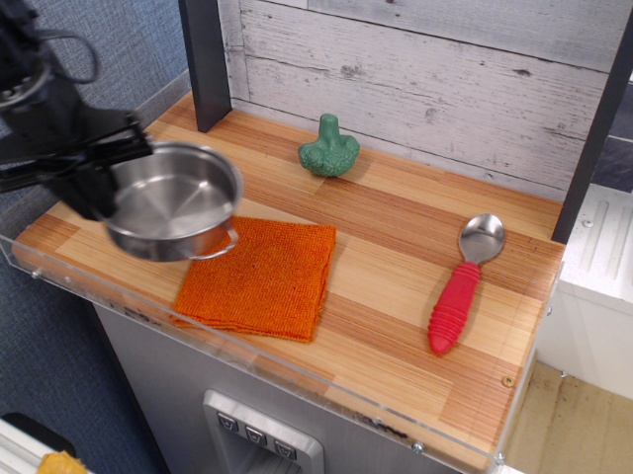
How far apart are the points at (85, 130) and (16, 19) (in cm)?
7.5
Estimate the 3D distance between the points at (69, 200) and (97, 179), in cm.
2.7
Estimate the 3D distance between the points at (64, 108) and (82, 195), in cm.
6.4
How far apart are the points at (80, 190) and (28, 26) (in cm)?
11.0
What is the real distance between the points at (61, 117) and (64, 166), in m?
0.041
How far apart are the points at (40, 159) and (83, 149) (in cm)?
2.8
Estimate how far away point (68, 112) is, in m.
0.348
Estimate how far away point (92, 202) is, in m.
0.399
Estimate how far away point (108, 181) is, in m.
0.372
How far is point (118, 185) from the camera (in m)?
0.407
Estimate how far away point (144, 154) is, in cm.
37.1
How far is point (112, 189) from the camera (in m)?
0.379
